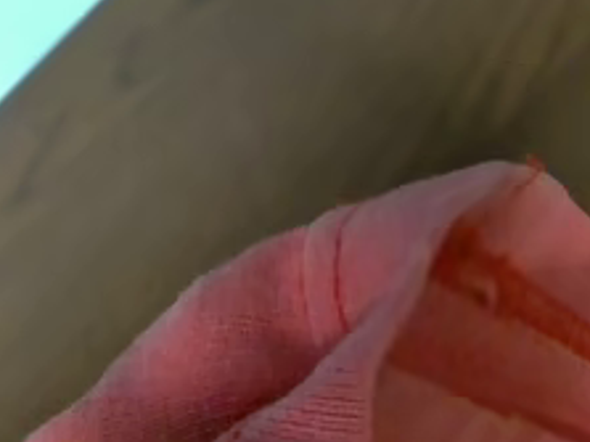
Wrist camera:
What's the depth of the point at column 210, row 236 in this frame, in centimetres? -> 61.9 cm.
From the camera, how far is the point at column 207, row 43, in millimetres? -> 680 mm.
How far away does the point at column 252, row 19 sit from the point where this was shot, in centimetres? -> 66.8 cm.
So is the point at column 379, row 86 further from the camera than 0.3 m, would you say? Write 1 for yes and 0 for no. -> 1
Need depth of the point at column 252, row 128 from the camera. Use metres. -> 0.634 m.
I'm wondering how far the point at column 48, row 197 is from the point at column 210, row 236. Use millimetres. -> 165 mm.
